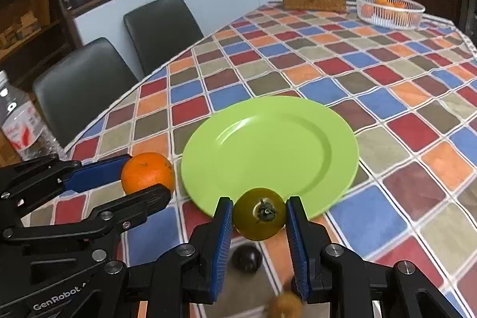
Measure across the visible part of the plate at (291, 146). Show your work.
True size ≈ 21.7 cm
Edge pixels: (183, 153), (358, 159)
Apparent size = √((358 - 183)² + (159 - 153)²) = 175 px
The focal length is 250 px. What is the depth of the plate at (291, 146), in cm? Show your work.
Distance = focal length × true size / apparent size = 250 × 21.7 / 175 = 31.0 cm
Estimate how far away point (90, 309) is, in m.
0.047
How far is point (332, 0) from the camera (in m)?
0.792
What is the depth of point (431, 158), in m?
0.269
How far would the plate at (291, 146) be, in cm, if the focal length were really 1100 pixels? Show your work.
Distance = focal length × true size / apparent size = 1100 × 21.7 / 175 = 136.4 cm
